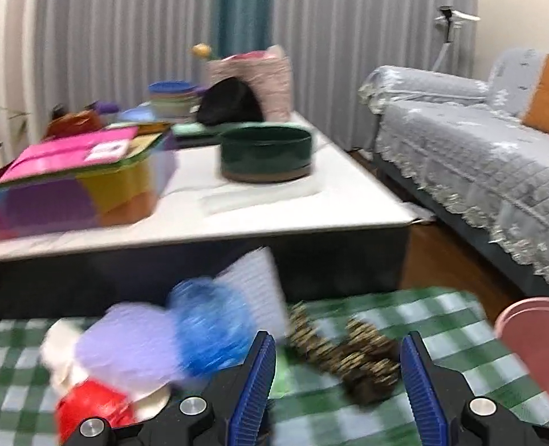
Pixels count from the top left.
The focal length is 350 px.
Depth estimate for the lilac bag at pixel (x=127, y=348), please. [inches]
About 11.2 in
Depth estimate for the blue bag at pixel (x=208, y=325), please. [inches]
About 10.7 in
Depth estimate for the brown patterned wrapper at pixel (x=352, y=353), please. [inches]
About 11.6 in
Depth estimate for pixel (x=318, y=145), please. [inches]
About 27.1 in
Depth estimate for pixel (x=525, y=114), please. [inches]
About 48.7 in
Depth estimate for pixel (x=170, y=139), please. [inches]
About 20.1 in
